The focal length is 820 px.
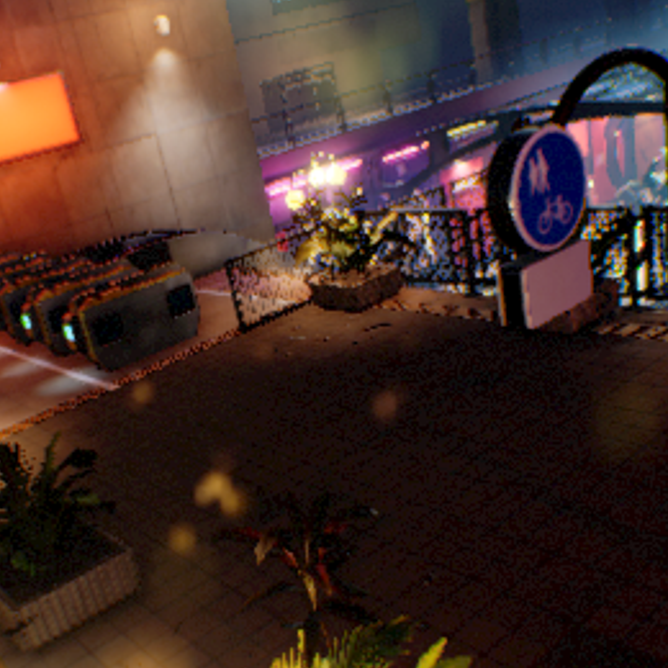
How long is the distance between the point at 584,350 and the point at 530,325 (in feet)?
20.1

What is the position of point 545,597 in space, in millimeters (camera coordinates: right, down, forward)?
(1425, 1839, 5727)

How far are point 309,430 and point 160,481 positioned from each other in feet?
5.68

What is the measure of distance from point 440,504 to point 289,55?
5166 cm

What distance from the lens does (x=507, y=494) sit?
7.09 m

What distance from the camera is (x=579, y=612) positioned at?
5522mm

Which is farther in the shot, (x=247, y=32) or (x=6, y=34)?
(x=247, y=32)

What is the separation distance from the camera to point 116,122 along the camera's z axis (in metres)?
20.4

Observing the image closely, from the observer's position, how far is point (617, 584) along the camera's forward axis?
226 inches

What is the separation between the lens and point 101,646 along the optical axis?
597 centimetres

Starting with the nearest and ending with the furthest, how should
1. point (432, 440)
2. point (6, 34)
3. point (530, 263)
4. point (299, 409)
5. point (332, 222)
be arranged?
point (530, 263) < point (432, 440) < point (299, 409) < point (332, 222) < point (6, 34)

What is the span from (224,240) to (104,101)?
18.1ft

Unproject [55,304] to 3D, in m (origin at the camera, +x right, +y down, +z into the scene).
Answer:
(-4.76, -0.46, 13.50)

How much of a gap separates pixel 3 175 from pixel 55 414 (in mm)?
9724

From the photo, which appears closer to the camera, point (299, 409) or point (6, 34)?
point (299, 409)

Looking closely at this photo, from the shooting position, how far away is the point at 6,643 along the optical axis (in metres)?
6.19

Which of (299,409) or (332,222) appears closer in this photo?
(299,409)

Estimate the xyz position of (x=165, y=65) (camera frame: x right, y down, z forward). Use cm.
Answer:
(-441, -674, 2118)

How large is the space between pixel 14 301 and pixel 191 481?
806 cm

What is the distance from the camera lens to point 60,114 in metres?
19.2

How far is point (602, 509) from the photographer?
6.63 metres

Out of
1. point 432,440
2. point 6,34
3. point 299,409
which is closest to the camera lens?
point 432,440

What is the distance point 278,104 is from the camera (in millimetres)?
56991
